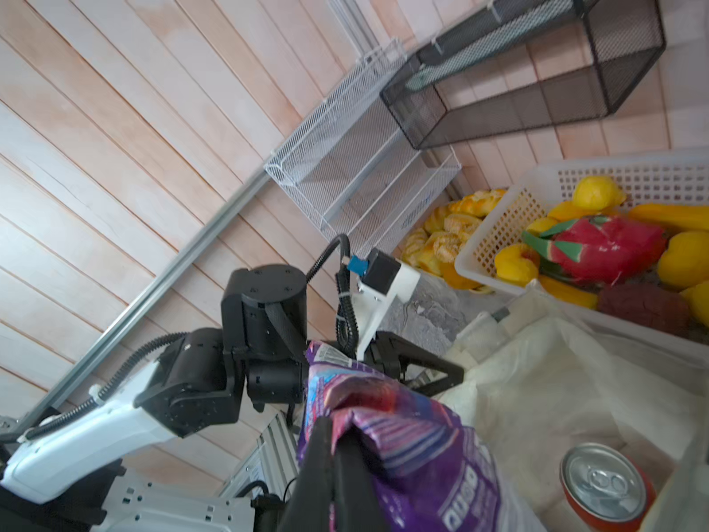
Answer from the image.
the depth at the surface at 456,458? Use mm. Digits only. 94
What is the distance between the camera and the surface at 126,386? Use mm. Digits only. 270
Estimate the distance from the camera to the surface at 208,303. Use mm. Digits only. 637
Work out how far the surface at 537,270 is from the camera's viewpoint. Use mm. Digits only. 493
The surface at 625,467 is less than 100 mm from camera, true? no
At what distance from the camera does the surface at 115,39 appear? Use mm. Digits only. 481
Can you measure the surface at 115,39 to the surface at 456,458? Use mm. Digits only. 734
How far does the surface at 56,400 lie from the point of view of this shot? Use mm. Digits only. 515
